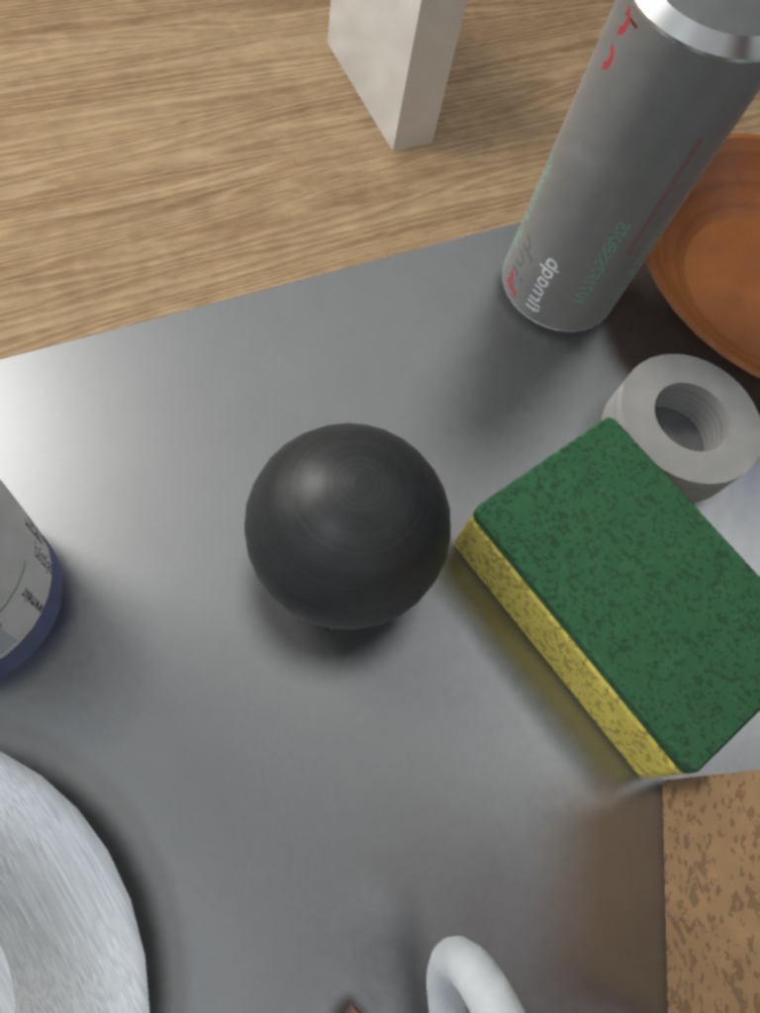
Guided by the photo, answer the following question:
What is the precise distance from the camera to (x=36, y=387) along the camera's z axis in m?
0.277

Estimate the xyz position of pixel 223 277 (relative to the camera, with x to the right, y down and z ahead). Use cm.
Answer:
(-30.9, -45.2, 143.5)

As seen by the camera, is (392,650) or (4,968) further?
(392,650)

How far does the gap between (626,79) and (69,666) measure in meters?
0.256

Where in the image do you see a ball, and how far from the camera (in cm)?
(347,526), 20.4 cm

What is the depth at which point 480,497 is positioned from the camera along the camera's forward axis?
0.286 metres

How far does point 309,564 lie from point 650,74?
17.7 cm

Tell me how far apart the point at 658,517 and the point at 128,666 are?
188mm

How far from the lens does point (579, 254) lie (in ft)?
0.920

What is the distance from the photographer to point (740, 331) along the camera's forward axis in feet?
1.100

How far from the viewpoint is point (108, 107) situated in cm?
157.0

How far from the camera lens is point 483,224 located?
1.592 meters

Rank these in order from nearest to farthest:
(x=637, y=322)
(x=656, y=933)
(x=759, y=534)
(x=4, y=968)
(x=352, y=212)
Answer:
1. (x=4, y=968)
2. (x=656, y=933)
3. (x=759, y=534)
4. (x=637, y=322)
5. (x=352, y=212)

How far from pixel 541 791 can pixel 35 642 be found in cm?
17.4

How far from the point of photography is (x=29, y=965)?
0.200 meters

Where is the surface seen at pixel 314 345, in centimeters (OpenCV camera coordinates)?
(-2.7, -6.7, 30.3)

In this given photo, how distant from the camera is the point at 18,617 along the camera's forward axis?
21.5cm

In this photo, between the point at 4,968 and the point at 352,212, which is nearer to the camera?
the point at 4,968

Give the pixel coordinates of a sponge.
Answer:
(626, 598)
